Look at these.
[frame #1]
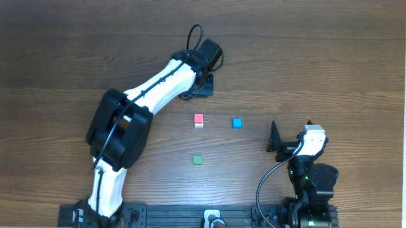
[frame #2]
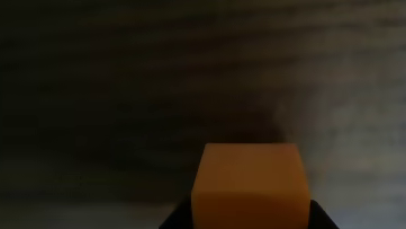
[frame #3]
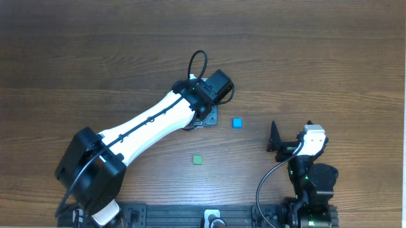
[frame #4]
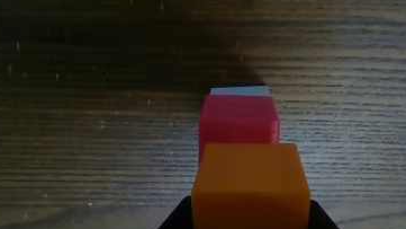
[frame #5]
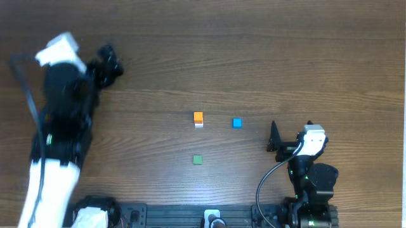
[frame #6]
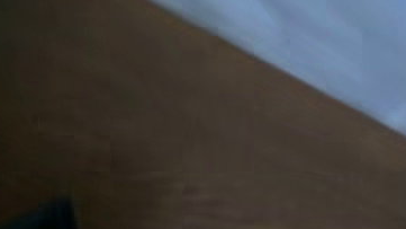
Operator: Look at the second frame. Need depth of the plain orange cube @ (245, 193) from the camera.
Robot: around 80 millimeters
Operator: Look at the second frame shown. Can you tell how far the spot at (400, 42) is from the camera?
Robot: around 107 millimeters
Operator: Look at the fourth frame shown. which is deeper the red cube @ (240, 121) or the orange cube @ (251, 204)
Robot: the red cube
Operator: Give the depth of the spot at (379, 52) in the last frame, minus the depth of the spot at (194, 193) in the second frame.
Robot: 431 millimeters
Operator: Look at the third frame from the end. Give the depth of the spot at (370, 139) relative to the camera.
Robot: around 166 millimeters
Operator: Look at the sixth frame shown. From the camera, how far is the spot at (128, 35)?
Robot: around 539 millimeters
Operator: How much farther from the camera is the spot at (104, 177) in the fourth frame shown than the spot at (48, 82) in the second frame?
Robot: 66 millimeters
